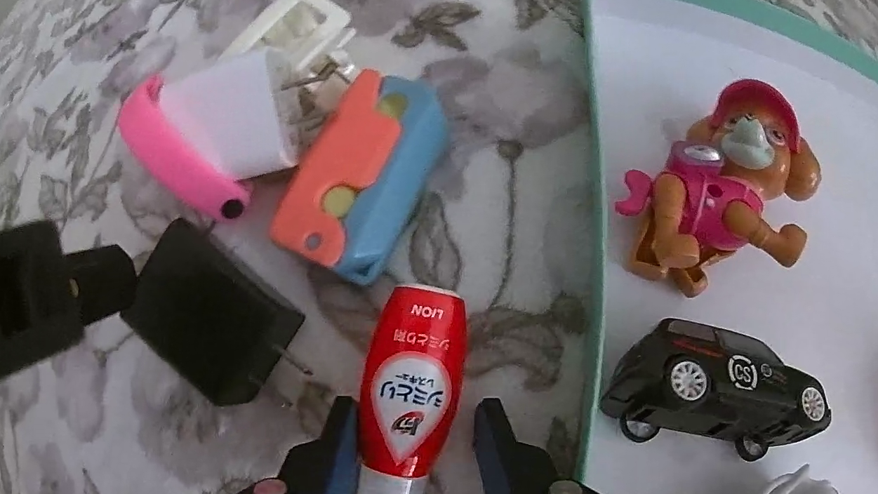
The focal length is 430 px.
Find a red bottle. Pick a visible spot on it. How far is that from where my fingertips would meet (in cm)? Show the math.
Where the fingertips would meet: at (416, 414), depth: about 12.9 cm
Red bottle: at (418, 346), depth: about 11.2 cm
Ahead = object depth - fingertip depth = 11.2 - 12.9 = -1.7 cm
Right of the fingertips: about 0.0 cm
Down from the fingertips: about -2.3 cm
Total distance = sqrt(ahead^2 + right^2 + down^2) = sqrt((-1.7)^2 + 0.0^2 + (-2.3)^2) = 2.9 cm
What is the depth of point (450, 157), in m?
0.144
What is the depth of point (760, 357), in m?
0.086
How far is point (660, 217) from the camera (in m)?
0.104
